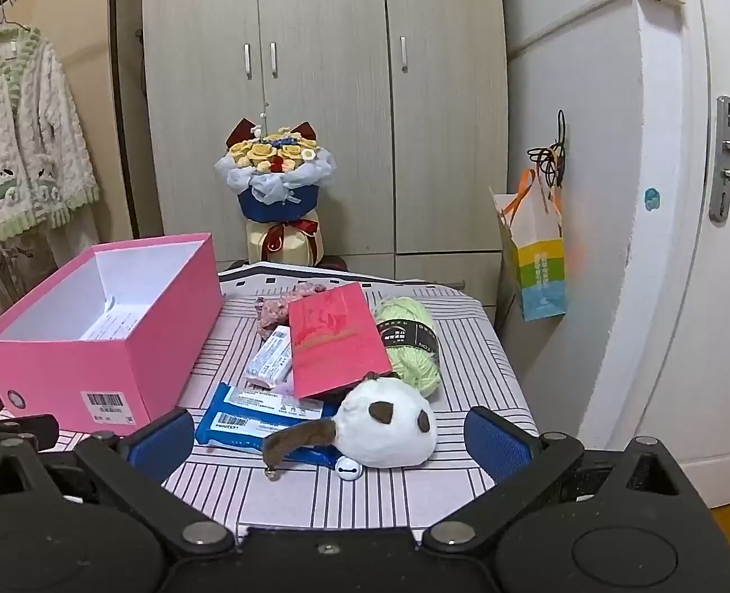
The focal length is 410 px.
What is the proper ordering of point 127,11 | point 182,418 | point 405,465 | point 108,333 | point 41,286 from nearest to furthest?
point 182,418
point 405,465
point 41,286
point 108,333
point 127,11

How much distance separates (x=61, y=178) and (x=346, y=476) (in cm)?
129.2

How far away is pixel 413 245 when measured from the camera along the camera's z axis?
1.250 meters

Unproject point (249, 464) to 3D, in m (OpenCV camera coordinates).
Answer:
(-0.096, 0.141, 0.325)

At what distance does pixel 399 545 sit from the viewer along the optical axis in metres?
0.053

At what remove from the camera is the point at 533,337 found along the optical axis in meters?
1.064

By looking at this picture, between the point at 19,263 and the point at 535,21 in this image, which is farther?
the point at 19,263

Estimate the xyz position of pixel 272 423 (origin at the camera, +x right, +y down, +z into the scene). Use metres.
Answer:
(-0.078, 0.110, 0.345)

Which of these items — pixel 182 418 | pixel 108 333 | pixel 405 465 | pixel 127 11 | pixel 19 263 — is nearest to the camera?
pixel 182 418

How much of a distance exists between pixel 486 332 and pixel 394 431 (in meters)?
0.283

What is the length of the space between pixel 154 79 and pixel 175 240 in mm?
780

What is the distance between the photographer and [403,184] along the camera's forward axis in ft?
3.851

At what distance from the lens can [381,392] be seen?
31.3 cm

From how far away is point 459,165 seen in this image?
1161 mm

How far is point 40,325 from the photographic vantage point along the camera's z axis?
1.319 feet

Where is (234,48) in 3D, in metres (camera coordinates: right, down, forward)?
(-0.342, -0.694, 0.976)

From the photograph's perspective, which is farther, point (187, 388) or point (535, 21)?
point (535, 21)

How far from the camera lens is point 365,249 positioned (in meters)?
1.248

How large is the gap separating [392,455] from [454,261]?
1.039 m

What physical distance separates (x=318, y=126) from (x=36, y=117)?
866mm

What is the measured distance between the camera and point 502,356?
49.0 centimetres

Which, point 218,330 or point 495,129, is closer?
point 218,330

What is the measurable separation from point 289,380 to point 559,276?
0.647 meters
